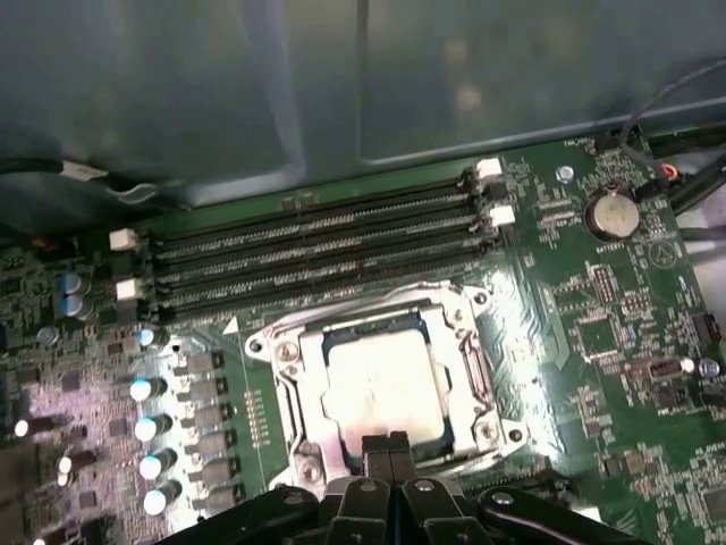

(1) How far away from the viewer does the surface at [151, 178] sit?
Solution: Approximately 0.170 m.
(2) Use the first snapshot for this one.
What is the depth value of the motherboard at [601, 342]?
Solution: Approximately 0.188 m.
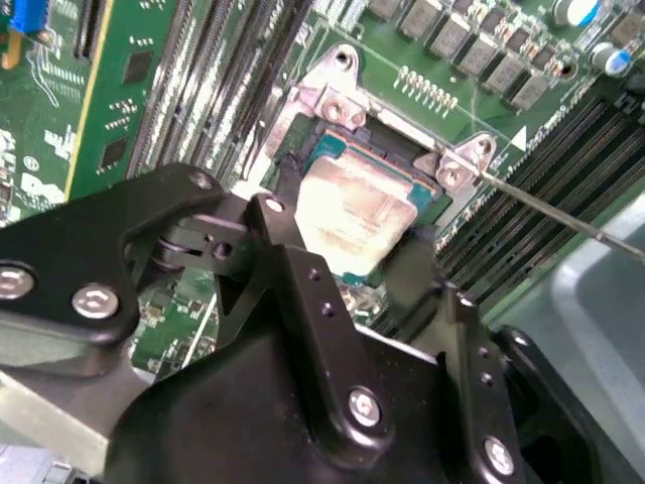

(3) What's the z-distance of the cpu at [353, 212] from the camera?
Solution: Approximately 0.146 m.
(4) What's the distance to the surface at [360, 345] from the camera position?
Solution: Approximately 0.073 m.
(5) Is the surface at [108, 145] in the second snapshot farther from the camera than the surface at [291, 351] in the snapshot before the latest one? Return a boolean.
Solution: False
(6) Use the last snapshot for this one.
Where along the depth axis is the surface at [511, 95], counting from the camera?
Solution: Approximately 0.123 m.
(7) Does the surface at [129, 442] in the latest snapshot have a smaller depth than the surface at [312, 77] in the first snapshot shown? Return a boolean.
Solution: True
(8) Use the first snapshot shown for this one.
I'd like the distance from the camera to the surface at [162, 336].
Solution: Approximately 0.182 m.
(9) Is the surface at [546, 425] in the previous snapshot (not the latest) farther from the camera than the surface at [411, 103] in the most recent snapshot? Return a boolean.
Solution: True
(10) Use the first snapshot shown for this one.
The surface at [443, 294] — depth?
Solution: Approximately 0.185 m.
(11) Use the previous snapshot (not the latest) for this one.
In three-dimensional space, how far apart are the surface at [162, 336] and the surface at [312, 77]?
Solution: Approximately 0.118 m.
